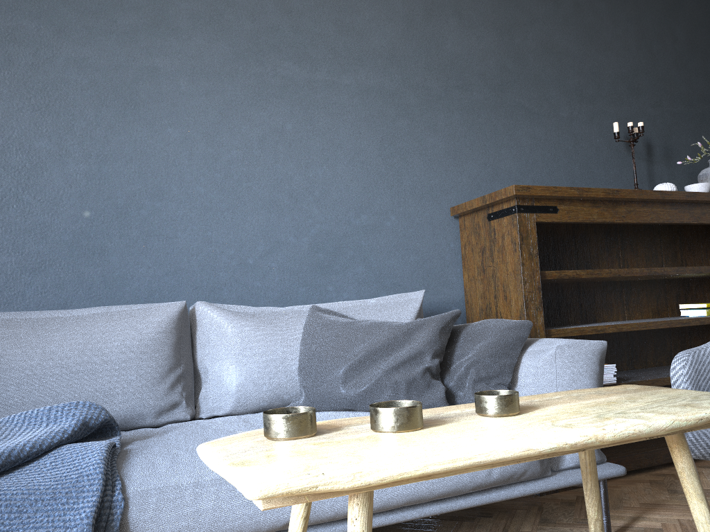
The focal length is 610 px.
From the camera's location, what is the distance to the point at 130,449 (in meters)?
1.48

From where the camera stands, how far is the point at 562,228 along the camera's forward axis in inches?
116

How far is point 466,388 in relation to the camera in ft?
6.05

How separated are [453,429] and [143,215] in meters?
1.75

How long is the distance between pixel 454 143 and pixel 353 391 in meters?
1.45

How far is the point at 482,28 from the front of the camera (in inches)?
115

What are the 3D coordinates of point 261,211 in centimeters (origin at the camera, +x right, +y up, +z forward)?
(-37, 25, 241)

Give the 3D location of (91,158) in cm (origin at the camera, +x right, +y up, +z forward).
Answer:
(-93, 42, 218)

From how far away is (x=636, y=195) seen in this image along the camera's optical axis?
257 cm

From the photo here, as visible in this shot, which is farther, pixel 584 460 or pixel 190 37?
pixel 190 37

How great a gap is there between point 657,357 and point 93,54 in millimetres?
2892

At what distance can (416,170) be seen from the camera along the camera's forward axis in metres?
2.70

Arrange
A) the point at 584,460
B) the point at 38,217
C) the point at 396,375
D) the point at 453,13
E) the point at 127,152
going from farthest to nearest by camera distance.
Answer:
the point at 453,13 > the point at 127,152 > the point at 38,217 > the point at 396,375 > the point at 584,460

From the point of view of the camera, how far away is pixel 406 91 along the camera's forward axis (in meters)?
2.72

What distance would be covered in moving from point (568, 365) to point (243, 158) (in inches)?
55.7

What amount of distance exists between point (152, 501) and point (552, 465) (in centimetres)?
111

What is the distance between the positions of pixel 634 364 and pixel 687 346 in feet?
1.26

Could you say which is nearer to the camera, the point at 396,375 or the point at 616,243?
the point at 396,375

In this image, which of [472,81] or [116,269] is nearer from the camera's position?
[116,269]

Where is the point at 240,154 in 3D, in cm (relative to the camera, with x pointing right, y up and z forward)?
(-45, 47, 240)

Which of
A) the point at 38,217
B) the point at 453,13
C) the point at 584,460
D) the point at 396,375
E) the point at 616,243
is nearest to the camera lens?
the point at 584,460

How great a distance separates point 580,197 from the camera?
247 centimetres

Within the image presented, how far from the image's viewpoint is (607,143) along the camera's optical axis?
10.4 feet
